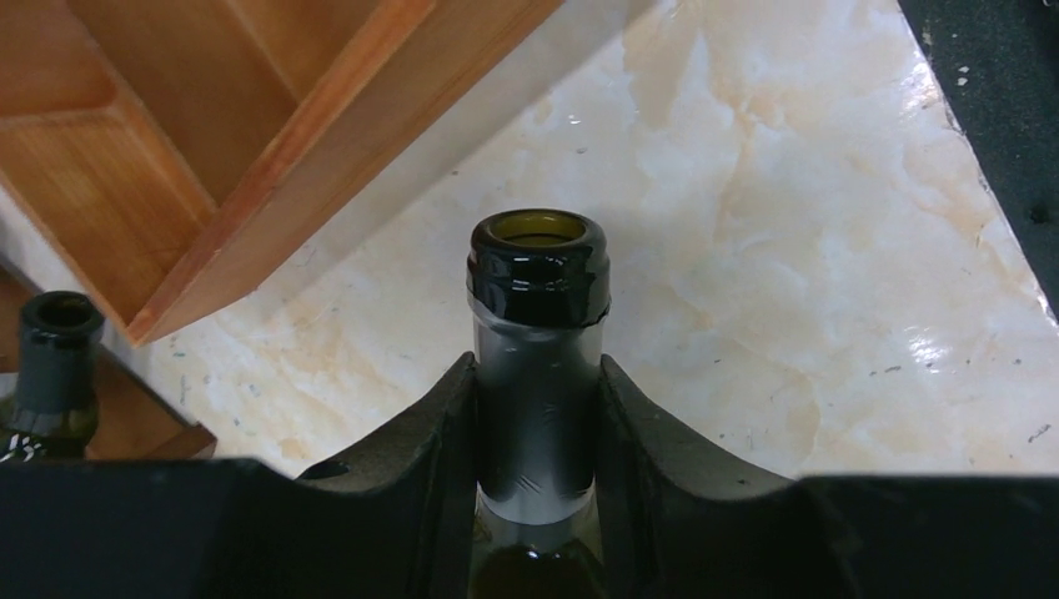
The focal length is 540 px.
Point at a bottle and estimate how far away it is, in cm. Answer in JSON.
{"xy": [538, 262], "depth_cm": 10.0}
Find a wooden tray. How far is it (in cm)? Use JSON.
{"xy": [207, 115], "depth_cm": 14.0}
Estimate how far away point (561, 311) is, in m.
0.102
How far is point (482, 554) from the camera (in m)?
0.129
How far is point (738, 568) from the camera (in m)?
0.045
